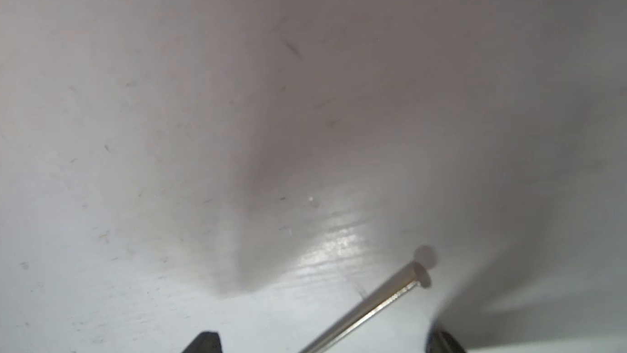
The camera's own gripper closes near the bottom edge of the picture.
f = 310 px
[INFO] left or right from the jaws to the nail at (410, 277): right
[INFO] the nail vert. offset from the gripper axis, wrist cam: 23 millimeters up
